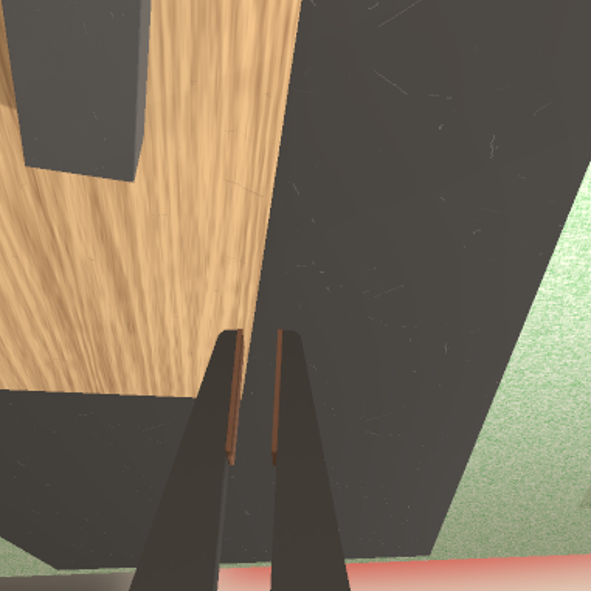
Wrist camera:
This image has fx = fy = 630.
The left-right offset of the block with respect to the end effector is 5.7 cm to the left.
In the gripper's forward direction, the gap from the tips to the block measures 9.4 cm.
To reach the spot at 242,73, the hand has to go left.
